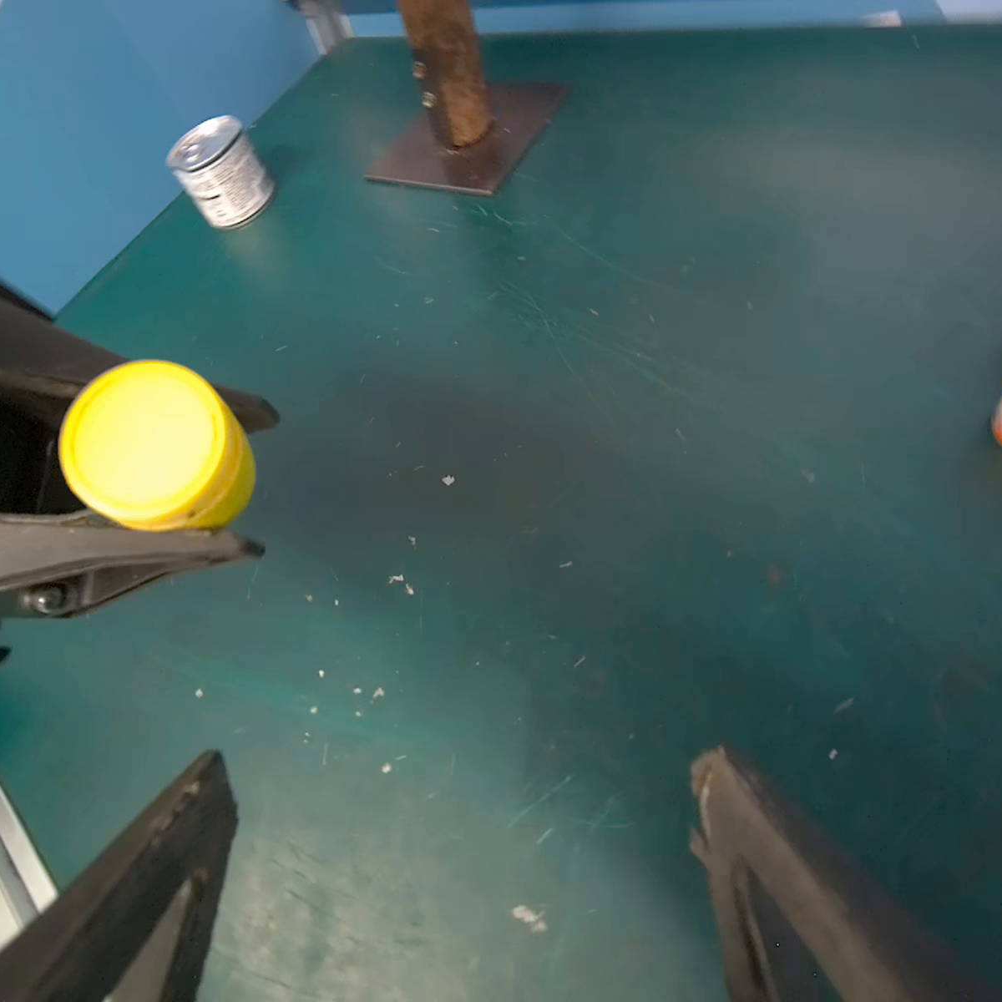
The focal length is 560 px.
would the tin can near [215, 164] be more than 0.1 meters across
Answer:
nope
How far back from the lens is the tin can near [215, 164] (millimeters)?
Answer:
Around 511 millimeters.
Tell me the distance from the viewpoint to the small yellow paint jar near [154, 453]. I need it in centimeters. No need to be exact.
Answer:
About 11 centimeters.
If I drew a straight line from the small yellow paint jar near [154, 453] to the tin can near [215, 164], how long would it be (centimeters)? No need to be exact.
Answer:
Approximately 50 centimeters.
